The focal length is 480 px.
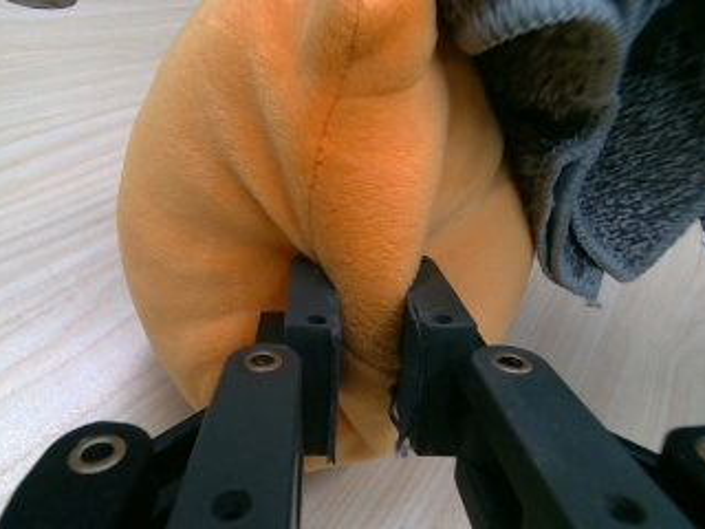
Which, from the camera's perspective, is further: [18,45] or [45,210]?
[18,45]

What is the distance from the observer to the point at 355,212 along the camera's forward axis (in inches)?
3.11

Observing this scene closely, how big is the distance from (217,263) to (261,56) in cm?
4.0

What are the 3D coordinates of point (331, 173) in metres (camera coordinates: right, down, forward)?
(-0.004, -0.015, 0.077)

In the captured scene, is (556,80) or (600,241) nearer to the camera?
(556,80)

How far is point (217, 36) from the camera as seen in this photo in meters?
0.08

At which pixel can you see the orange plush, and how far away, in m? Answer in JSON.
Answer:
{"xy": [324, 199], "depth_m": 0.079}

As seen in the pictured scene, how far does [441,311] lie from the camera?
3.14 inches

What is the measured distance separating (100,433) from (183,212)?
4.5 centimetres

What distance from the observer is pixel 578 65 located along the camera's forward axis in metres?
0.11

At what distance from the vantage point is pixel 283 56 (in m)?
0.07

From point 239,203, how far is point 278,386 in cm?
3.7

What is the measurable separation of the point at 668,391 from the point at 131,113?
299 millimetres

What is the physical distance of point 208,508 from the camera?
0.05 meters

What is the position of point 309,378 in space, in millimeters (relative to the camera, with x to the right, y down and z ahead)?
(-7, 19, 78)

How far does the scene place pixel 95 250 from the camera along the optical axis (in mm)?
179

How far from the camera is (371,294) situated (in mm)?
85

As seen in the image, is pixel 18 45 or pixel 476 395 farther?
pixel 18 45
